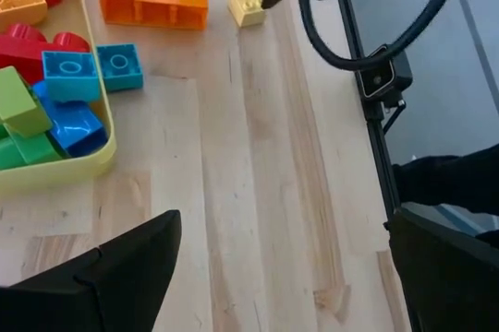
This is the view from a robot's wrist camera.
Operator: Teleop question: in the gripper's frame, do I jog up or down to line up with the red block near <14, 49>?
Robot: up
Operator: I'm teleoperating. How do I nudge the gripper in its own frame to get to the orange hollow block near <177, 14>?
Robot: 3.4 inches left, then 3.9 inches up, then 8.9 inches forward
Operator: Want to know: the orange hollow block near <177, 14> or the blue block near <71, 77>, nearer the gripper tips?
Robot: the blue block
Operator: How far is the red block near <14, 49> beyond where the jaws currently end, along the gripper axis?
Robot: 5.4 inches
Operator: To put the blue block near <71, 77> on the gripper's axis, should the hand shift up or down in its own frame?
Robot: up
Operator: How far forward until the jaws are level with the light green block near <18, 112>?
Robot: 3.3 inches
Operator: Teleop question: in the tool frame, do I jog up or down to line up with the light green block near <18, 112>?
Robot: up
